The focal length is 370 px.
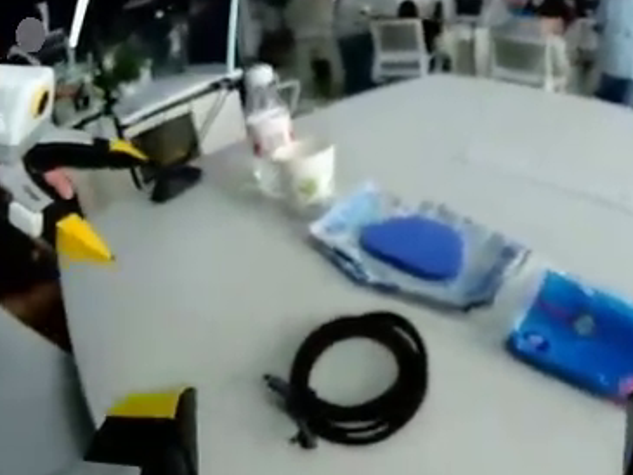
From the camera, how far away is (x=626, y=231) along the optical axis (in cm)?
30.5

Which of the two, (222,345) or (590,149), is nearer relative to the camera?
(222,345)

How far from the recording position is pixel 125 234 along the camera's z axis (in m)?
0.520

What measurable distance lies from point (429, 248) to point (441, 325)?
0.086 m

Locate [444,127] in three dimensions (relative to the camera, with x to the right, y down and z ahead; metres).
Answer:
(0.236, -0.211, 0.643)

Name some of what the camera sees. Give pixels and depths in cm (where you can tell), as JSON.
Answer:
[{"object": "coiled black cable", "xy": [349, 377]}, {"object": "blue pouch", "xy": [418, 245], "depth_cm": 34.6}]

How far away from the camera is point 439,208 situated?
0.388 metres

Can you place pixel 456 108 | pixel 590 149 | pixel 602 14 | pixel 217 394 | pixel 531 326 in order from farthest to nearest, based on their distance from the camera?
pixel 602 14
pixel 456 108
pixel 590 149
pixel 217 394
pixel 531 326

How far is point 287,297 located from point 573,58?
10.273 feet

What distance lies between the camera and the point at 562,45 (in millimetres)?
1866

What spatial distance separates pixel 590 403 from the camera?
180 mm

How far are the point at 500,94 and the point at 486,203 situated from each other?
588 millimetres

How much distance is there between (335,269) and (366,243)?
0.134ft

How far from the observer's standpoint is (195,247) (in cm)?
44.7

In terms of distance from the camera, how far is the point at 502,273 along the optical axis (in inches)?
10.87

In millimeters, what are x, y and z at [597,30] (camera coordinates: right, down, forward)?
(1849, -1491, 1694)

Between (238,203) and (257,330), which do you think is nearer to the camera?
(257,330)

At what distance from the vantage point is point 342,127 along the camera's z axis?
0.722 m
